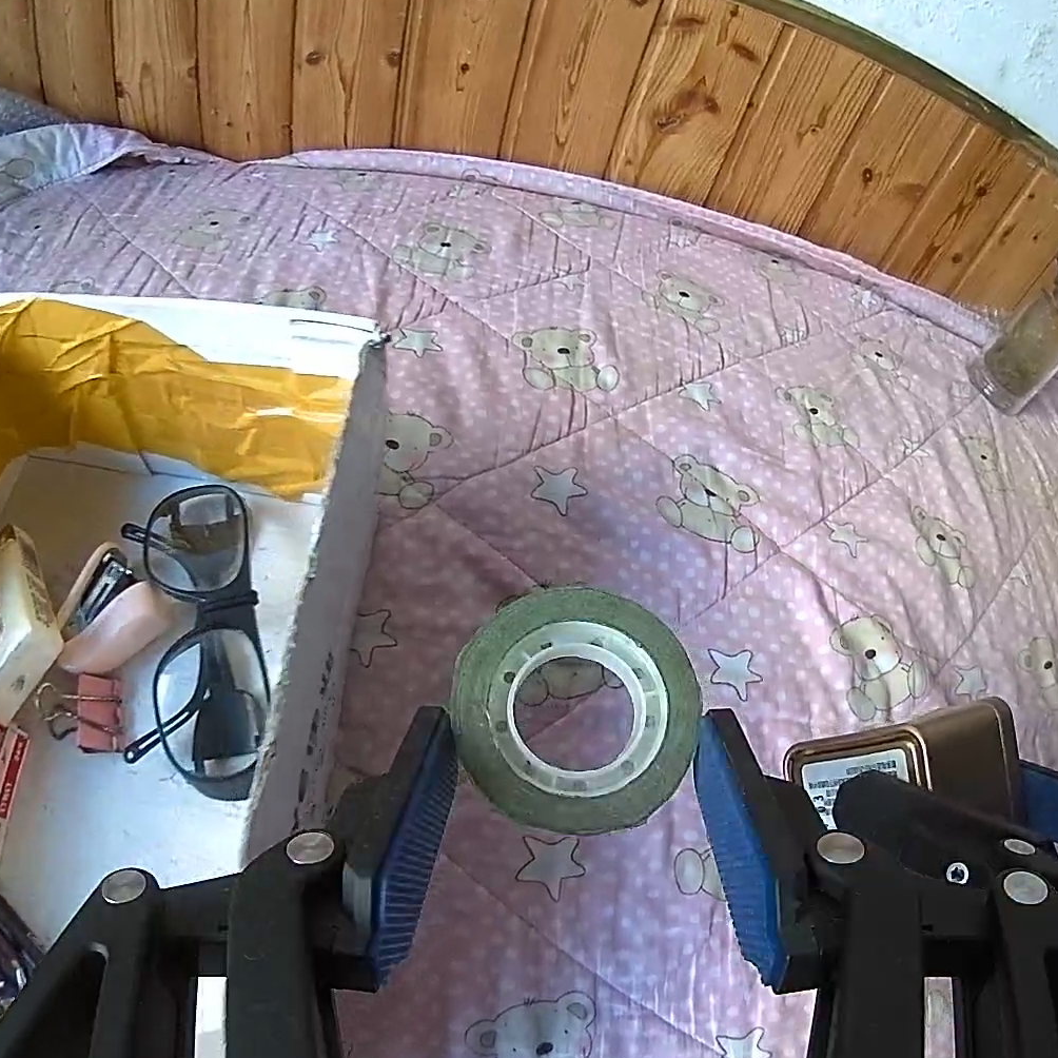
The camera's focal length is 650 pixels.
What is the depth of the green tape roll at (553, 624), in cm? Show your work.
True size ≈ 4.8 cm
Edge pixels: (550, 830), (598, 590)
Size in the image = √((598 − 550)² + (830 − 590)²) = 245 px
Distance from the camera = focal length × true size ÷ size in the image = 650 × 4.8 ÷ 245 = 12.7 cm
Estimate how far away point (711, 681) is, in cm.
29.9
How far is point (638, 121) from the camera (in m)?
0.432
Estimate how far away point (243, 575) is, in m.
0.245
